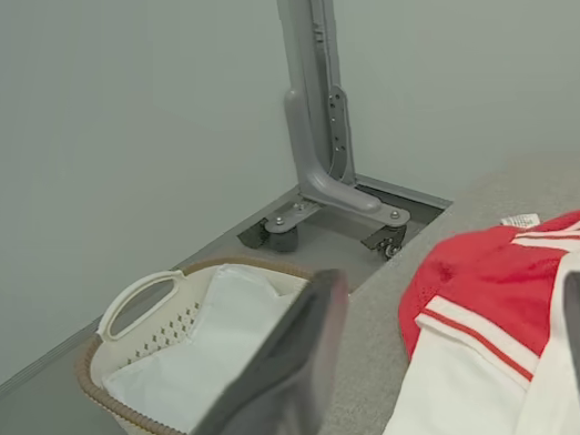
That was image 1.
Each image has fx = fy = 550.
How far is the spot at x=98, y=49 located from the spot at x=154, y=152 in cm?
13.5cm.
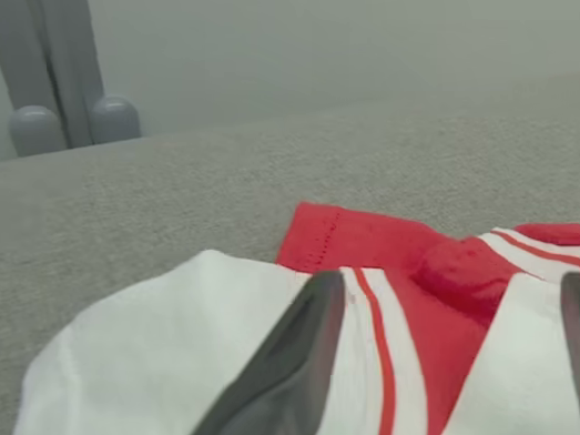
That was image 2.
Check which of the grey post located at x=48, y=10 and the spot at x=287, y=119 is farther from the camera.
The grey post located at x=48, y=10.
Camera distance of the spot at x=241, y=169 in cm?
28.8cm.
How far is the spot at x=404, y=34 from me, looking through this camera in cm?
68.5cm.
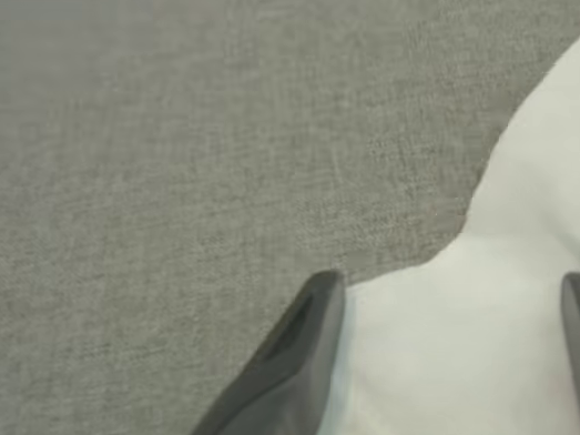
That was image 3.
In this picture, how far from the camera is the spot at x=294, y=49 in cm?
17.0cm.
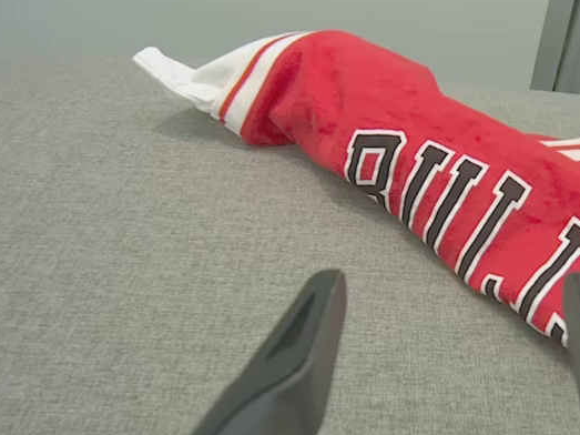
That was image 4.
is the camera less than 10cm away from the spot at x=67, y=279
No.
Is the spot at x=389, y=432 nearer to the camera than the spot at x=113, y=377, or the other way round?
The spot at x=389, y=432.
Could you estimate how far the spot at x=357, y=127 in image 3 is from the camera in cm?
14.4cm.
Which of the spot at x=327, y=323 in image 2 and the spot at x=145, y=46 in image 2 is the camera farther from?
The spot at x=145, y=46 in image 2.
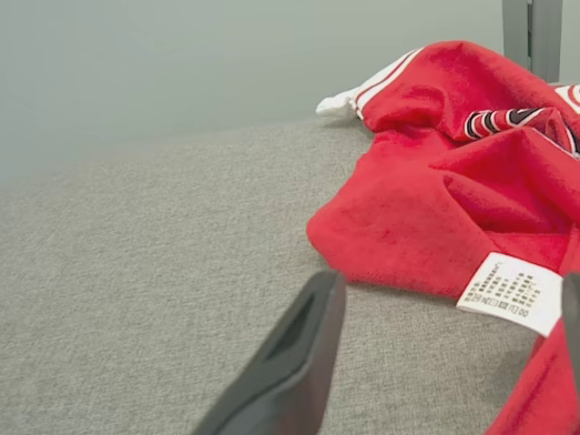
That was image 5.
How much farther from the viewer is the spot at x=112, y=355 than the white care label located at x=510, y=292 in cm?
10.2cm.
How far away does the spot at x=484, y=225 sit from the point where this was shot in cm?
22.5cm.
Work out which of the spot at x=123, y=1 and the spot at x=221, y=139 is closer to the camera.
The spot at x=221, y=139.
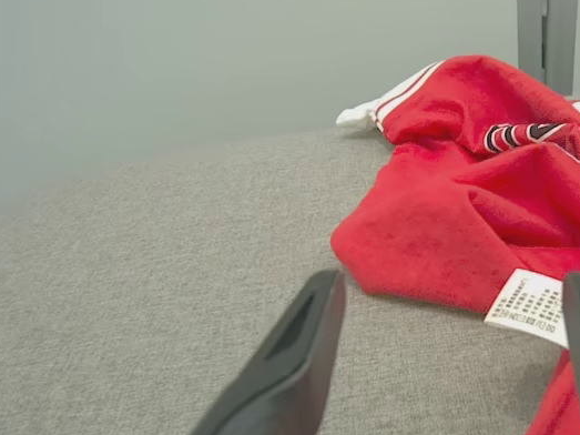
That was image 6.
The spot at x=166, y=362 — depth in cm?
25.1cm.
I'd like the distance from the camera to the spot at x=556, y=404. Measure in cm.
13.2cm.
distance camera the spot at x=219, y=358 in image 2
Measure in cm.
14.6cm.
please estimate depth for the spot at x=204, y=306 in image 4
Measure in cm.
21.4cm.
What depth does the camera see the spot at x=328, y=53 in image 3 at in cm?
16.4cm.
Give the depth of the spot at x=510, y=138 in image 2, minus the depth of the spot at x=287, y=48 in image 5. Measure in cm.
-36.4cm.
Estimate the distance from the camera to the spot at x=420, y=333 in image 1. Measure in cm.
23.9cm.
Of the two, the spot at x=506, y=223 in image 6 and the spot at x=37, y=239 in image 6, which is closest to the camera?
The spot at x=506, y=223 in image 6.
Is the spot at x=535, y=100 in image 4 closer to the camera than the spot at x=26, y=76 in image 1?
Yes.
